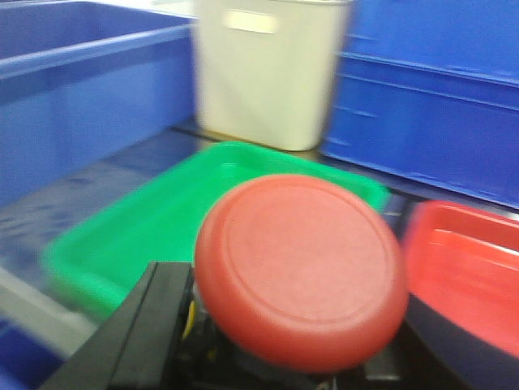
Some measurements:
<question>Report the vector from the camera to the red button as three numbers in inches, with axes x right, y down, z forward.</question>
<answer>[0.3, 0.7, 3.1]</answer>
